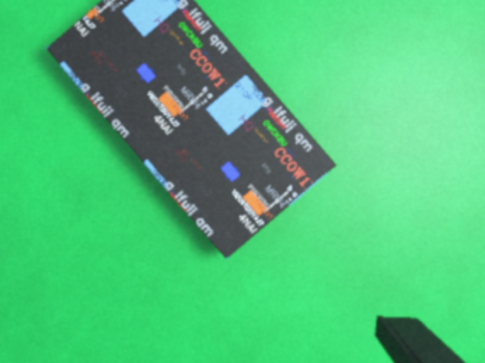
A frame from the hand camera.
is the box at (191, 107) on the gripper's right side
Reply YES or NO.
YES
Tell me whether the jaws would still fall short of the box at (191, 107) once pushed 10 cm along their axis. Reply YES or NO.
YES
